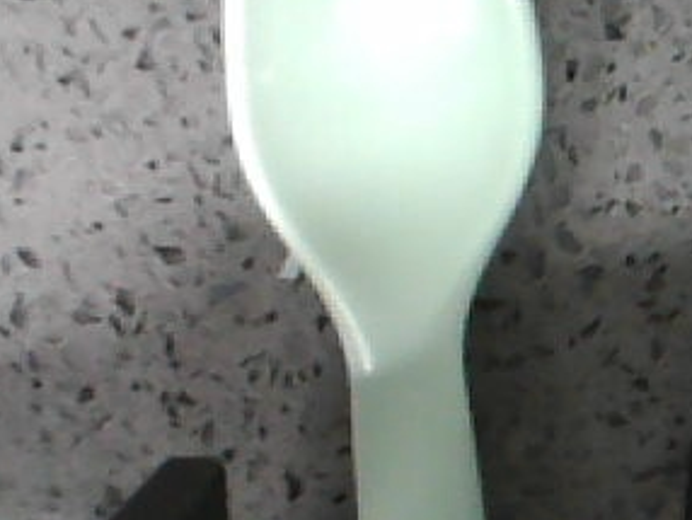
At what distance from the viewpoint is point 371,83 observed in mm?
125

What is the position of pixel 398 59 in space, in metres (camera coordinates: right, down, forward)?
(0.005, -0.021, 0.124)

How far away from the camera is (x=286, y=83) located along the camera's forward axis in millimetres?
126

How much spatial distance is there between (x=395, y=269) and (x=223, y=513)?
30 mm

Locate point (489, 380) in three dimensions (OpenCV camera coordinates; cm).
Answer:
(1.6, 1.4, 13.6)

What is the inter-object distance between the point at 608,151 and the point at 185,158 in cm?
4.8

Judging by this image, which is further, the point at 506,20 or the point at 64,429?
the point at 64,429

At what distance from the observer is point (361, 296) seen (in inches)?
4.99

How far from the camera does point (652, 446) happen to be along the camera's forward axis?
13.4 centimetres

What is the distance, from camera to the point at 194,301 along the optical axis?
0.464ft

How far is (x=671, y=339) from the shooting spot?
0.436ft

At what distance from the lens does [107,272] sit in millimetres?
143

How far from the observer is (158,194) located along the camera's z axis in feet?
0.461

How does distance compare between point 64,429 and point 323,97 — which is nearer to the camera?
point 323,97

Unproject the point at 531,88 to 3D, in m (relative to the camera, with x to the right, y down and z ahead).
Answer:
(0.019, -0.018, 0.125)

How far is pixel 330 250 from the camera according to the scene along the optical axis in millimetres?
127

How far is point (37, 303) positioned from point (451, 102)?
5.5 cm

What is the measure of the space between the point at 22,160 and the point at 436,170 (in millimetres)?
50

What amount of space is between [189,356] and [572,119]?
0.170 ft
